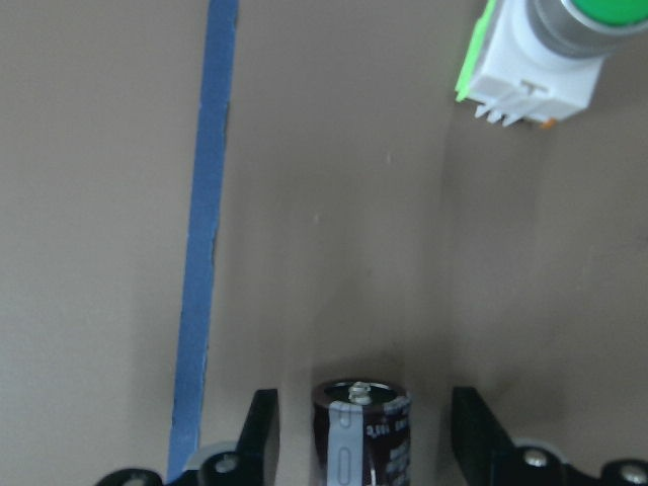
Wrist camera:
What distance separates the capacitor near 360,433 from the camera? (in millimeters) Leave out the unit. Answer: 128
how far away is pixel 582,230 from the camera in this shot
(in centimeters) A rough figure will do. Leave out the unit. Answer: 16
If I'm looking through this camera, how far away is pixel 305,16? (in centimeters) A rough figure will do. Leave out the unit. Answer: 16
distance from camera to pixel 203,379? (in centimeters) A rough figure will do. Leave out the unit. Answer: 16
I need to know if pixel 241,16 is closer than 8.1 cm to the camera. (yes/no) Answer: No.
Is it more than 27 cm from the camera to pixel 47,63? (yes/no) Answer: No.
